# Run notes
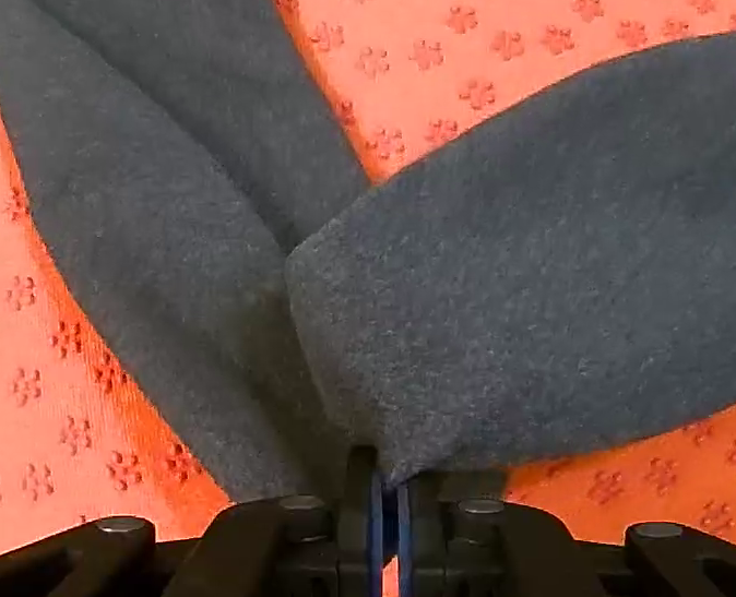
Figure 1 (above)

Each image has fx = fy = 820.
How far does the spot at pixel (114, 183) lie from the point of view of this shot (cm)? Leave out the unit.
22

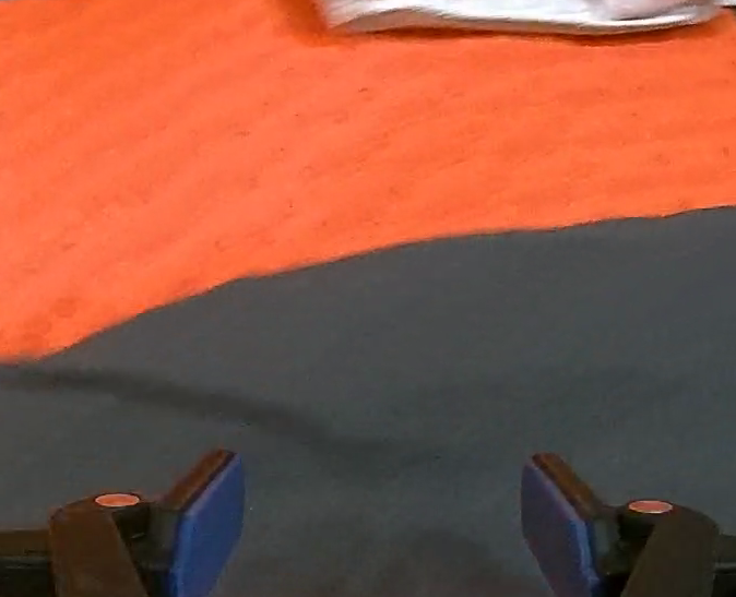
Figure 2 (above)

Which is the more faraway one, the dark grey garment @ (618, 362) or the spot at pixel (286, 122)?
spot at pixel (286, 122)

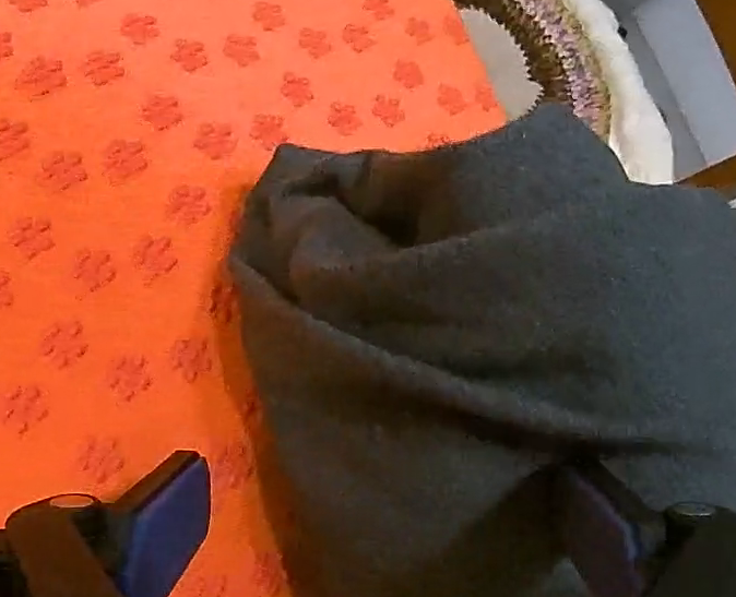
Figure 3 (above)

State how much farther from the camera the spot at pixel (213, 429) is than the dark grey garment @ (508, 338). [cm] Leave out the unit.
7

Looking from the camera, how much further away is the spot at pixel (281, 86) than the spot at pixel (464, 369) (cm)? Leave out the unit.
11

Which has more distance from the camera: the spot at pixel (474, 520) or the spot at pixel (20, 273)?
spot at pixel (20, 273)

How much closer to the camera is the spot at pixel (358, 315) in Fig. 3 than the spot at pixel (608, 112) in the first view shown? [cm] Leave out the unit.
5

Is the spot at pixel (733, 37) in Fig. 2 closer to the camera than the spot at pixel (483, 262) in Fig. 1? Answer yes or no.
No.

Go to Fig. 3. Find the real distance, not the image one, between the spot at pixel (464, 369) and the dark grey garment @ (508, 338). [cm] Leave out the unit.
1

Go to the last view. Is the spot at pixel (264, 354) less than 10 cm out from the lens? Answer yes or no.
No.

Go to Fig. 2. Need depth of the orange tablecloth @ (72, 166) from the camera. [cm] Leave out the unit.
30

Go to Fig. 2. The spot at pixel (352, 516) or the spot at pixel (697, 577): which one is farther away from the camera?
spot at pixel (352, 516)

